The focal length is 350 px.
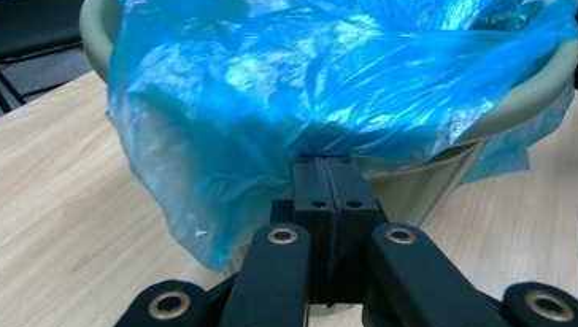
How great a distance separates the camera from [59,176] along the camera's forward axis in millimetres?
345

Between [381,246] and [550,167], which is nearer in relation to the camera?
[381,246]

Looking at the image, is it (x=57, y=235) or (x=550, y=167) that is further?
(x=550, y=167)

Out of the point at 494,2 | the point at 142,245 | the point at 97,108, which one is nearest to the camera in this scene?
the point at 494,2

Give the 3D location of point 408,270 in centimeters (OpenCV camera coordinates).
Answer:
(2.2, 1.9, 6.2)

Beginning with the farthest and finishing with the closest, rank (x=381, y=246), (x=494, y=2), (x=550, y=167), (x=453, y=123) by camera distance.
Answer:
(x=550, y=167)
(x=494, y=2)
(x=453, y=123)
(x=381, y=246)

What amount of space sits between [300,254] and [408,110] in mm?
52

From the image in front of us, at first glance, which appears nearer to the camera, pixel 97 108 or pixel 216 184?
pixel 216 184

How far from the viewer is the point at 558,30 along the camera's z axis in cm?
12.7

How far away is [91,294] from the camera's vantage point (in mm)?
262

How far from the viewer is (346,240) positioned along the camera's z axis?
0.08 m

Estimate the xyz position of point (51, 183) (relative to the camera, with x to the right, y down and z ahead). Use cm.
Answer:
(-23.5, 2.0, 33.9)

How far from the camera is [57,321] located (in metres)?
0.25

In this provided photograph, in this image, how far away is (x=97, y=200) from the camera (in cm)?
32.4

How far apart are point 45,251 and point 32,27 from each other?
3.135 feet

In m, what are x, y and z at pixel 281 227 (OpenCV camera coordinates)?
(-0.002, 0.014, 0.075)

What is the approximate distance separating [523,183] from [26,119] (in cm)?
55.7

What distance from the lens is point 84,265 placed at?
0.28m

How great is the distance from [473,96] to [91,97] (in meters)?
0.46

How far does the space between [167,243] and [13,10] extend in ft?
3.78

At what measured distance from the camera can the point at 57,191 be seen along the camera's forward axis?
33.2cm

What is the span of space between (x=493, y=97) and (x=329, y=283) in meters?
0.08

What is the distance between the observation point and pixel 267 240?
70mm
